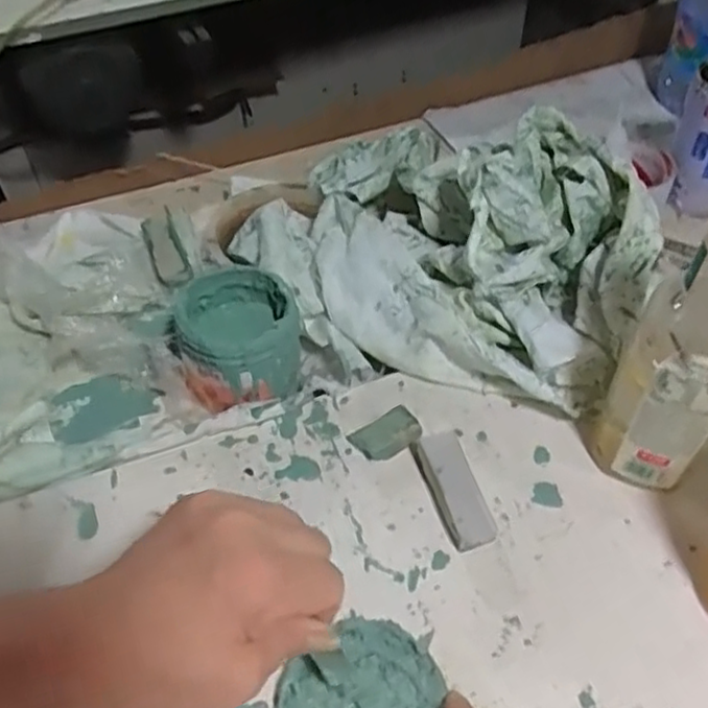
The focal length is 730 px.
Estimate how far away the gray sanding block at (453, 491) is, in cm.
44.2
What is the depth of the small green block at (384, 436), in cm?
47.4
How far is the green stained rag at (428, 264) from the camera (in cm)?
52.9
